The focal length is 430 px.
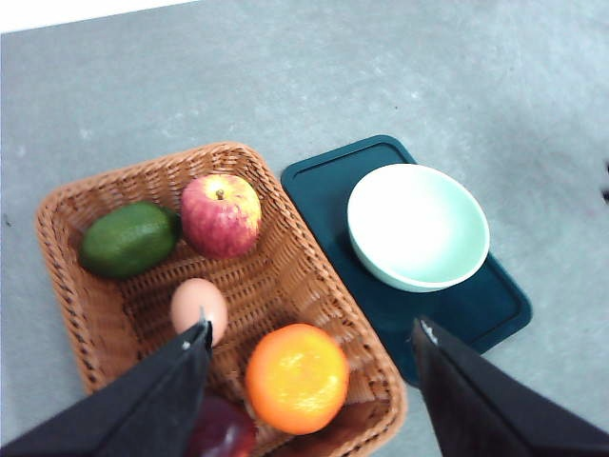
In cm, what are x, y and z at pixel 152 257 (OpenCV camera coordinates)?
(-14.0, 2.5, 37.0)

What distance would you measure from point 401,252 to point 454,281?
8.1cm

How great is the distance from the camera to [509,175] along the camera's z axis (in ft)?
1.816

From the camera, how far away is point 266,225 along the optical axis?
41.6 centimetres

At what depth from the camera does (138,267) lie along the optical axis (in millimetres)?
365

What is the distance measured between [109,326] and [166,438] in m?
0.282

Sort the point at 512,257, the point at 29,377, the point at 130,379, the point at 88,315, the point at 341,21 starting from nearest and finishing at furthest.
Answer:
the point at 130,379 < the point at 88,315 < the point at 29,377 < the point at 512,257 < the point at 341,21

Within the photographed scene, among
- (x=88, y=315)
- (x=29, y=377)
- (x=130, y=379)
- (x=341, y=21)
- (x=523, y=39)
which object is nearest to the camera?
(x=130, y=379)

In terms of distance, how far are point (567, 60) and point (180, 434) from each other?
82.3 cm

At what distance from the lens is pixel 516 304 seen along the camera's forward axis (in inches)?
17.62

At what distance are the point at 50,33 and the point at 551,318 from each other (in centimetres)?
69.0

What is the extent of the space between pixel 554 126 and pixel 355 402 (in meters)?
0.499

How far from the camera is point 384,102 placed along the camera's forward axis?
1.943 ft

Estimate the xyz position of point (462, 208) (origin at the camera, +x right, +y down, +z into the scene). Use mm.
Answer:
(151, -21, 447)

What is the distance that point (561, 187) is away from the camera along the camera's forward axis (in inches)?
21.88

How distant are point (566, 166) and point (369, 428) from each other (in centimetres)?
46.0

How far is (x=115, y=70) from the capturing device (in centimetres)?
54.2

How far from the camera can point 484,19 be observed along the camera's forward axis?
2.438ft

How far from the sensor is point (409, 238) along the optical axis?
47.1 cm

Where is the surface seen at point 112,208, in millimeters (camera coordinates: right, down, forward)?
(-187, -18, 399)

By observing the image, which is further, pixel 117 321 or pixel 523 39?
pixel 523 39

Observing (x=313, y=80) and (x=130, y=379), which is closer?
(x=130, y=379)

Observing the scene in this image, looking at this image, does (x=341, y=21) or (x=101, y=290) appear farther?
(x=341, y=21)
